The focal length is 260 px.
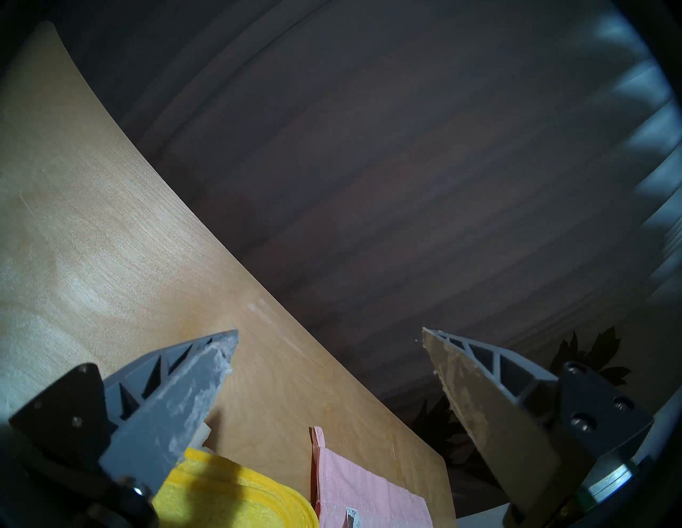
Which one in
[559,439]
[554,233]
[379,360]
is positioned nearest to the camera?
[559,439]

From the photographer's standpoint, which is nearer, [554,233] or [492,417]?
[492,417]

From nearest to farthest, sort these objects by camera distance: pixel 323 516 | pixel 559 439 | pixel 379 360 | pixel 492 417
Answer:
pixel 559 439
pixel 492 417
pixel 323 516
pixel 379 360

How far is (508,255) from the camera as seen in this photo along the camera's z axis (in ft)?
2.93

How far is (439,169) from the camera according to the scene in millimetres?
771

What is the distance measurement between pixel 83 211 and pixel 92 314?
8.8 centimetres

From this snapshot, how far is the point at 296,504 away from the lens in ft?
0.55

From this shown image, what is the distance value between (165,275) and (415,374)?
1214 mm

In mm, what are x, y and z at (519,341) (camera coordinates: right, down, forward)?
(828, 356, 1080)

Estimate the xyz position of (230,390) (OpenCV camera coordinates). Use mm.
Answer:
(-96, 116, 223)

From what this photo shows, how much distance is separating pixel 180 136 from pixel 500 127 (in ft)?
3.20

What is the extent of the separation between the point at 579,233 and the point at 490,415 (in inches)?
46.34

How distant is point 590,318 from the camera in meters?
1.02

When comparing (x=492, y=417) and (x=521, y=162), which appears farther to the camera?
(x=521, y=162)

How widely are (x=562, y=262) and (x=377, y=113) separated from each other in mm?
899

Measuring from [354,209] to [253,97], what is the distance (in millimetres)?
442

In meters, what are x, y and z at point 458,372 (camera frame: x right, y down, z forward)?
(0.042, 0.038, 0.086)

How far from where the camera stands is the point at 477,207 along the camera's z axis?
0.82m

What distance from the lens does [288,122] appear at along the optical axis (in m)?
0.72

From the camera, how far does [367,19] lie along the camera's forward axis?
582 millimetres

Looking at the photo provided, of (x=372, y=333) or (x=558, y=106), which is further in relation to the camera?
(x=372, y=333)

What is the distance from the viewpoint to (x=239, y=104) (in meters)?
0.69

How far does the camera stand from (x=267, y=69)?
647 millimetres
